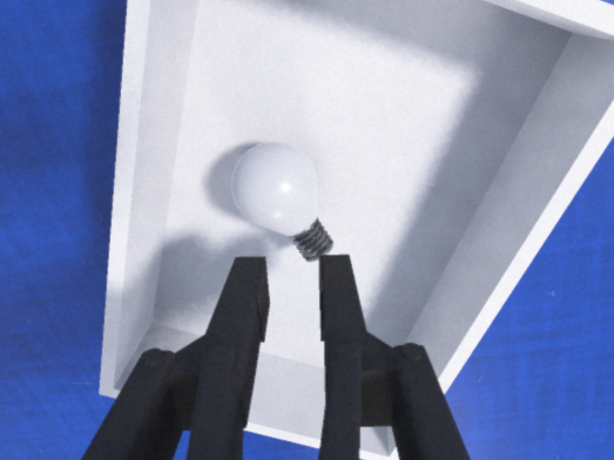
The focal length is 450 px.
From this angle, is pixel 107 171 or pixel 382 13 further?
pixel 107 171

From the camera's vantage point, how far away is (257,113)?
170mm

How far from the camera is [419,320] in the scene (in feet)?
0.68

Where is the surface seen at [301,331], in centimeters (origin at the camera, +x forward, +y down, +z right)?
(21.9, 5.0, -0.3)

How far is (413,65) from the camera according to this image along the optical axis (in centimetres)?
15.8

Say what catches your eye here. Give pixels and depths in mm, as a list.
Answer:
- bulb (282,195): 151 mm
- tray (390,139): 171 mm

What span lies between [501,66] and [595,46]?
0.095 feet

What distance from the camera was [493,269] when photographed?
6.03 inches

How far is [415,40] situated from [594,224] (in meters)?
0.11

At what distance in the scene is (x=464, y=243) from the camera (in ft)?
0.60

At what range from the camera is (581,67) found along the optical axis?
0.14 metres

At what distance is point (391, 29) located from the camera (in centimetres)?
15.3

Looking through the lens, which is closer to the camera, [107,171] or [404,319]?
[107,171]

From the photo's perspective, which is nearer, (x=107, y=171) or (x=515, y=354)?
(x=107, y=171)

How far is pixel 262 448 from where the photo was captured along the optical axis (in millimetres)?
269

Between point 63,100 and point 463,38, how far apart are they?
0.490 feet

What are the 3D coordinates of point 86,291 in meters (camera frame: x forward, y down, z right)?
(0.221, 0.031, -0.108)

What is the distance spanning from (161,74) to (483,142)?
0.12 meters
